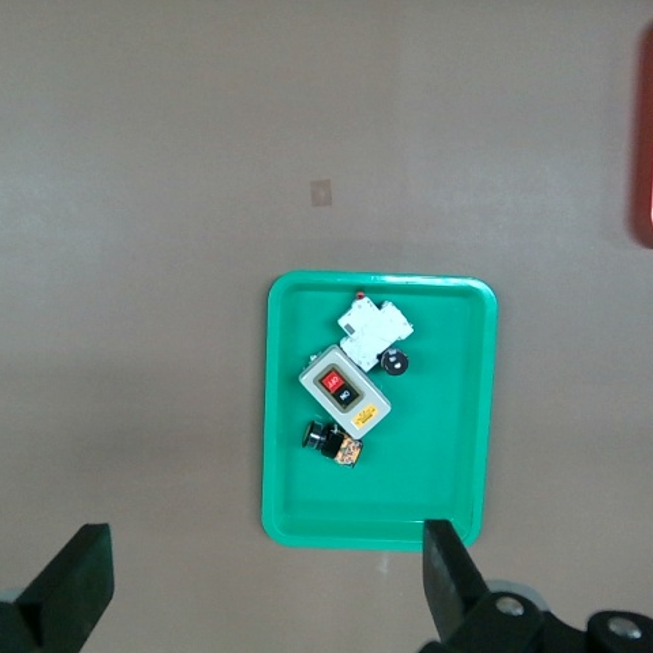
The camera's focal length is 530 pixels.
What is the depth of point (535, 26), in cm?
59.3
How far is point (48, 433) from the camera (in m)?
0.649
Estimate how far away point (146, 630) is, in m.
0.677
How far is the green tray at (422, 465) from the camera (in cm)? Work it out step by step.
Physical span: about 32.8 cm
Edges: (372, 549), (384, 274)
Span in pixels = sqrt((384 - 372)^2 + (549 - 274)^2) = 275 px
Depth = focal length * physical span / span in pixels = 530 * 32.8 / 275 = 63.2 cm
